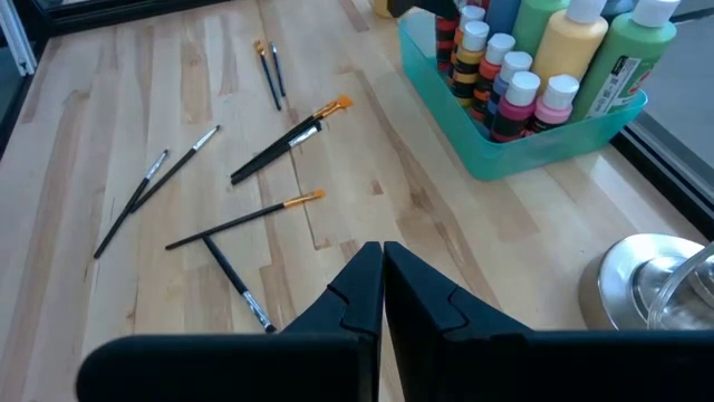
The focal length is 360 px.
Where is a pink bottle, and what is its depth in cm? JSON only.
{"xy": [517, 104], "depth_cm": 34.7}
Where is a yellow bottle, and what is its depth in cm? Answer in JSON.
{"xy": [576, 28], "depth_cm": 31.6}
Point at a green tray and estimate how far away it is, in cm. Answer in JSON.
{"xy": [492, 160], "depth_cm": 36.0}
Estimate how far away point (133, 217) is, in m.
0.396
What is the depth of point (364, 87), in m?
0.500
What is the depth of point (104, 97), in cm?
52.6
